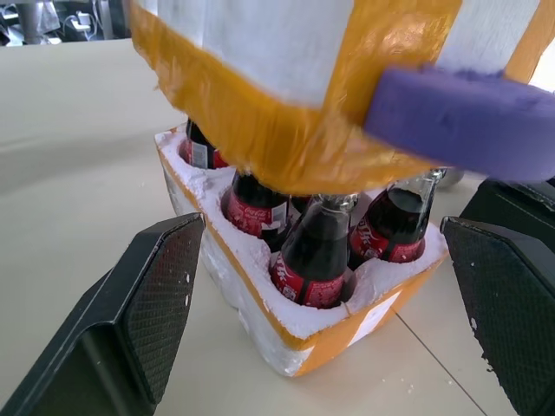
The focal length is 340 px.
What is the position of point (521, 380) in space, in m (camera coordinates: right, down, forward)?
(0.048, 0.034, 0.067)

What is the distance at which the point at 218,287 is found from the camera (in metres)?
0.326

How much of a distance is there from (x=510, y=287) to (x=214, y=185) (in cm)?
25.8

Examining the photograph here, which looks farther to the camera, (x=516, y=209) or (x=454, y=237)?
(x=516, y=209)

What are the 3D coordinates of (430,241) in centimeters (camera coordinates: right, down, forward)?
(12.8, 2.8, 28.1)

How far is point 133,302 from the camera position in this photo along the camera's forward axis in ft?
0.198

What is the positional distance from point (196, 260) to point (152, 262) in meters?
0.027

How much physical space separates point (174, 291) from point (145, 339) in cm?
1.6

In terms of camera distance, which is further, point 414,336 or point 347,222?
point 414,336

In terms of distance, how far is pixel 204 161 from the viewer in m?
0.319

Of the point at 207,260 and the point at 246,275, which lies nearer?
the point at 246,275

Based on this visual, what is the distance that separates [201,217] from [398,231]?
193 millimetres

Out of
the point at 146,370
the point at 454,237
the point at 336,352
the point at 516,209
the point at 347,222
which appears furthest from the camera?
the point at 516,209

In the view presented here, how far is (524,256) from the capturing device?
0.227 ft

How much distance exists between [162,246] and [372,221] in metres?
0.219

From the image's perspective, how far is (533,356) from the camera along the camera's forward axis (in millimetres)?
64

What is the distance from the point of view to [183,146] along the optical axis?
1.099ft

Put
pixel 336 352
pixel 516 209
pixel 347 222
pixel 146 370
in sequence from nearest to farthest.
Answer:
pixel 146 370
pixel 347 222
pixel 336 352
pixel 516 209

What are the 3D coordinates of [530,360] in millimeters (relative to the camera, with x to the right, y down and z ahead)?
(49, 29, 65)

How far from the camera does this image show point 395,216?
25.3cm

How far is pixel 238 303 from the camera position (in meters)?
0.293

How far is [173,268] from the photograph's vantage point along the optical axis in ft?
0.256

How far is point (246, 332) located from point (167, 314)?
0.239 meters
